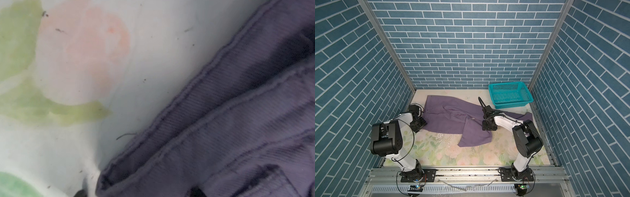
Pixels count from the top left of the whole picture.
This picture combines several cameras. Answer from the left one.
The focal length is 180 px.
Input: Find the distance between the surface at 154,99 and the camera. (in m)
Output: 0.086 m
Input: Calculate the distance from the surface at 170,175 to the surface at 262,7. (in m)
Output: 0.080 m
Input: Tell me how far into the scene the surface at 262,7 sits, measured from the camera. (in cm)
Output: 8.1 cm
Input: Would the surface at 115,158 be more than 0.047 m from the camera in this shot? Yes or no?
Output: yes
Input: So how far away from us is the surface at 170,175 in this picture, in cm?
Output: 8.8 cm
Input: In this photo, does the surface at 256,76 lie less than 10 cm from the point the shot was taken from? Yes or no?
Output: yes
